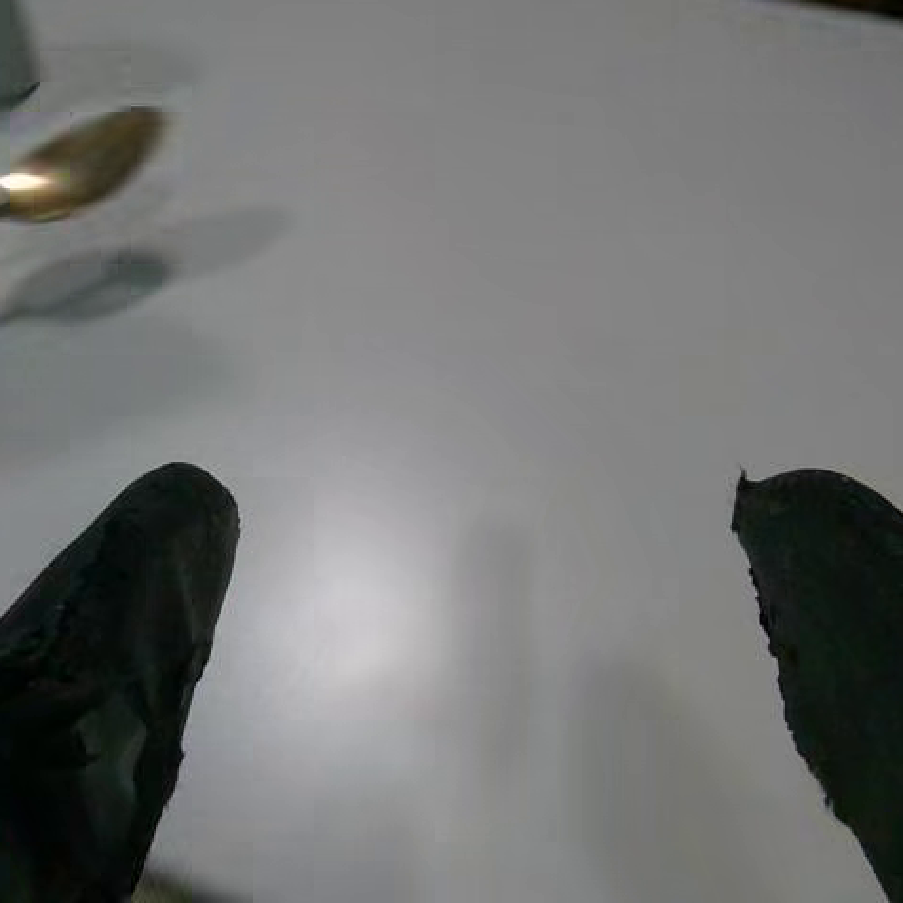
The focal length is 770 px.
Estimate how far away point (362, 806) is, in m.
0.174
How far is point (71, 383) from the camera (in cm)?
25.3
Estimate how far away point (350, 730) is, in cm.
18.5
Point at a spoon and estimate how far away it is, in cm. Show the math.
Position in the image: (90, 160)
Opposite edges: (19, 162), (52, 221)
Apparent span = sqrt((52 - 19)^2 + (221 - 162)^2) = 68 px
Actual span: about 2.1 cm
Distance = focal length * actual span / apparent span = 770 * 2.1 / 68 = 23.8 cm
